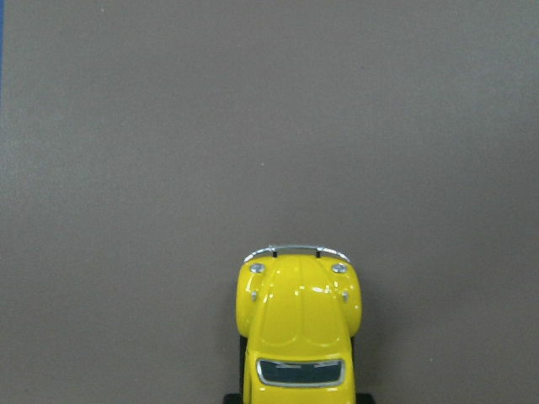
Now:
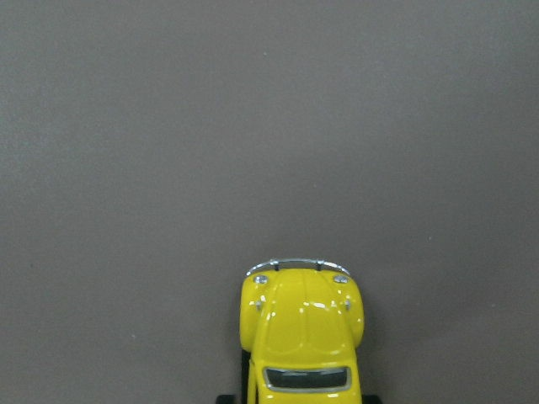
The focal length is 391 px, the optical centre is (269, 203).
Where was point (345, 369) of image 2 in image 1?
moved
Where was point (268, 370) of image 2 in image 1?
moved
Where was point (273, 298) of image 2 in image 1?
moved
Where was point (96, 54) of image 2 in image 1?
[94, 161]
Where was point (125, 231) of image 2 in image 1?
[121, 348]
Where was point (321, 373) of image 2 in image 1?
moved
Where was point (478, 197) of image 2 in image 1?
[481, 306]
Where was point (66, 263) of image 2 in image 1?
[62, 383]
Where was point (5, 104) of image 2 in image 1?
[4, 216]
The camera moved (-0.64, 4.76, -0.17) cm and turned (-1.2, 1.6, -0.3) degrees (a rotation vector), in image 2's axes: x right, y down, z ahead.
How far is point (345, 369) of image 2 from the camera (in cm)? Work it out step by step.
Match in image 1: it moved, so can't triangulate
Estimated depth ≈ 12.5 cm
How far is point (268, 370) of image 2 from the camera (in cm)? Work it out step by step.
Match in image 1: it moved, so can't triangulate
Estimated depth ≈ 12.4 cm
